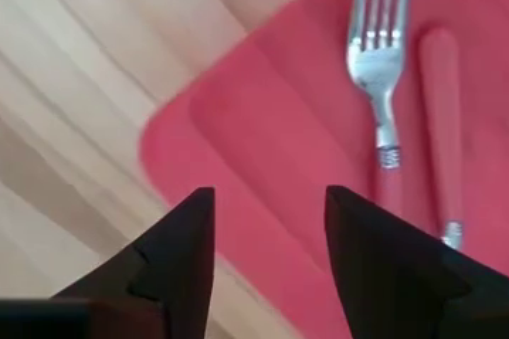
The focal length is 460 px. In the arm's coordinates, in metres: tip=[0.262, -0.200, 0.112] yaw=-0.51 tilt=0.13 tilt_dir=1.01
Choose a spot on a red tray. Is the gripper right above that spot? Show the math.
Red tray: at (250, 152)
Spot straight below the gripper: (254, 108)
Gap right in the picture ≈ -0.002 m
Gap up in the picture ≈ -0.022 m
Picture right, in the arm's axes = (cos(yaw), sin(yaw)) = (cos(-0.51), sin(-0.51)) = (0.873, -0.488)
Picture up, in the arm's axes = (-sin(yaw), cos(yaw)) = (0.488, 0.873)
Move = gap right · picture right + gap up · picture up = -0.002 · (0.873, -0.488) + (-0.022) · (0.488, 0.873) = (-0.012, -0.018) m
New position = tip + move = (0.262, -0.200) + (-0.012, -0.018) = (0.250, -0.218) m
Distance to move = √((-0.012)² + (-0.018)²) = 0.022 m
Lined up (within 0.02 m)? 0.022 ≥ 0.02, so no
